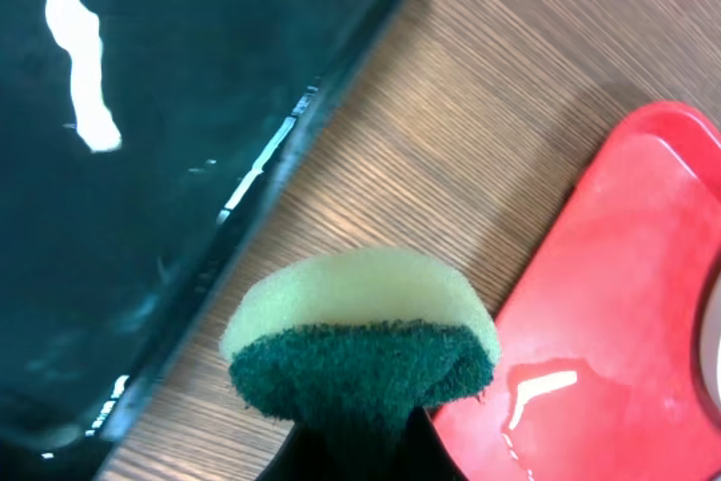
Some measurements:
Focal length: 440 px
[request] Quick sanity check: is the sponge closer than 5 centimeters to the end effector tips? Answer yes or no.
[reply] Yes.
